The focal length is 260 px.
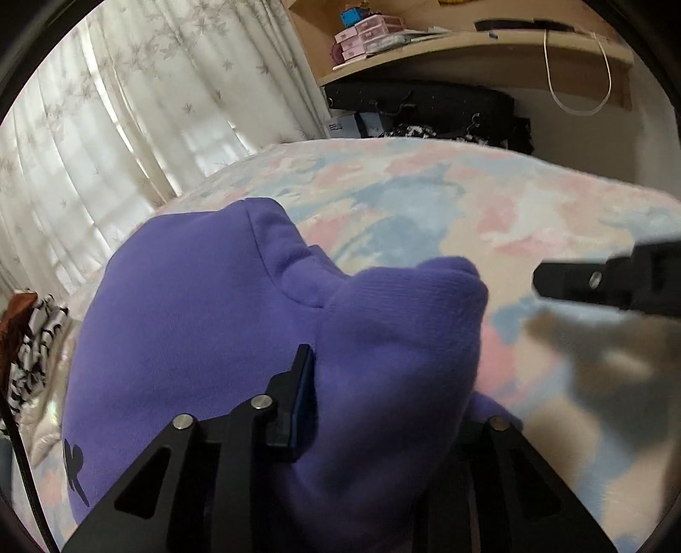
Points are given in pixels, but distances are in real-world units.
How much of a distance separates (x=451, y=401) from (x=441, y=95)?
0.845 metres

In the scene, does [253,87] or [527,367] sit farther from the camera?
[253,87]

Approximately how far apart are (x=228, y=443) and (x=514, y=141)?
97.8 centimetres

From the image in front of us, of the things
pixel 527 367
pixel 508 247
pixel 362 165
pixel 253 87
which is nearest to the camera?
pixel 527 367

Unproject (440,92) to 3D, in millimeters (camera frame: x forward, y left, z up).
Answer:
(577, -305, 587)

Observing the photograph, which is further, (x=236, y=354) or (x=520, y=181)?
(x=520, y=181)

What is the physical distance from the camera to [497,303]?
15.0 cm

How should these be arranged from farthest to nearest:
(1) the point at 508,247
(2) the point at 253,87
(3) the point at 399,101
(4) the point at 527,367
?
(2) the point at 253,87, (3) the point at 399,101, (1) the point at 508,247, (4) the point at 527,367

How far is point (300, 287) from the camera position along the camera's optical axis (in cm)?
14.6

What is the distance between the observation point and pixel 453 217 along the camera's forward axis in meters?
0.234

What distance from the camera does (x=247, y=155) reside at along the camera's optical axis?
114.5cm

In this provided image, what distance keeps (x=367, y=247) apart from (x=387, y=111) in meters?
0.773

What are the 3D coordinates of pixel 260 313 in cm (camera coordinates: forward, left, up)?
(14.0, 4.4, -1.4)

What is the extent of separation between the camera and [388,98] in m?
0.707

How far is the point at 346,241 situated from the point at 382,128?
2.809 ft

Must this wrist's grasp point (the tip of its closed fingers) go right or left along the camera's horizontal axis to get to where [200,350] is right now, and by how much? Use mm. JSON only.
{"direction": "left", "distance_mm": 77}

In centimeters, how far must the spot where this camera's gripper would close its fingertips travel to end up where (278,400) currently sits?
5.7

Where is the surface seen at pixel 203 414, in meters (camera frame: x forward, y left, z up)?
(0.110, 0.069, -0.065)

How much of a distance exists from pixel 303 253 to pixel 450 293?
12.0cm

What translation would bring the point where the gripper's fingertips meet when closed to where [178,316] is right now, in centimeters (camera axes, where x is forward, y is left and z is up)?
(0.6, 9.7, 1.8)

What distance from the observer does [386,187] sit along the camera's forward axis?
32.8cm

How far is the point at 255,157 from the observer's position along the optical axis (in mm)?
896

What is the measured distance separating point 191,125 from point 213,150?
18.1 cm

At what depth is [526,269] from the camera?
0.511ft

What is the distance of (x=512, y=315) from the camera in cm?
13.8

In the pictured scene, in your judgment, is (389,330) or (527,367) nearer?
(389,330)

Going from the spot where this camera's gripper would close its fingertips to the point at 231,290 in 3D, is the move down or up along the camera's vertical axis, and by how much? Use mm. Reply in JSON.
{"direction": "up", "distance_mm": 34}
